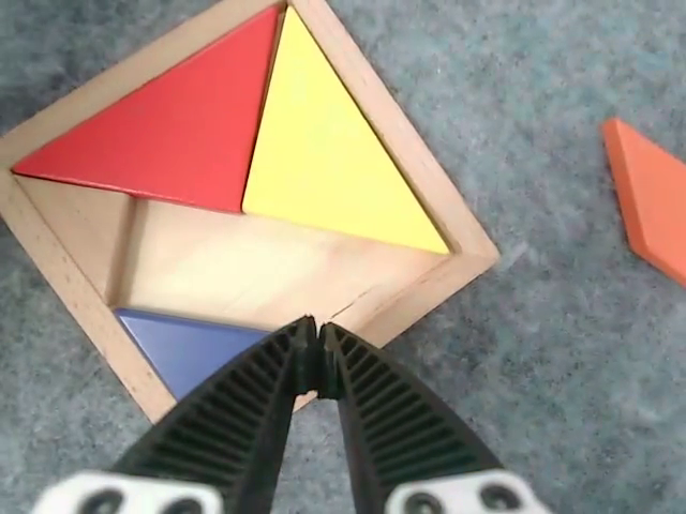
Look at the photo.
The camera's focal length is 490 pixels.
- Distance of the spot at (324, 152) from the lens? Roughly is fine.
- 16cm.
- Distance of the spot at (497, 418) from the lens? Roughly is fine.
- 17cm.
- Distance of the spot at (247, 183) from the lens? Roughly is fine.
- 16cm.
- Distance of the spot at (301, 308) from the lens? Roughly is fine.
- 16cm.
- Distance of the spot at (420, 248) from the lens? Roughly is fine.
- 17cm.
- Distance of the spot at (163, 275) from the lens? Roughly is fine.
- 16cm.
